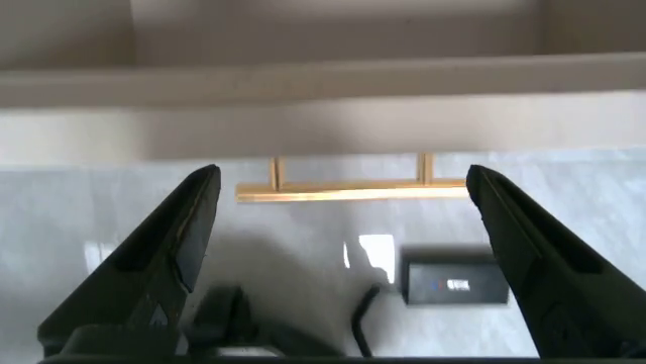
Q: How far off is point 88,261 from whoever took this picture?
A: About 0.689 m.
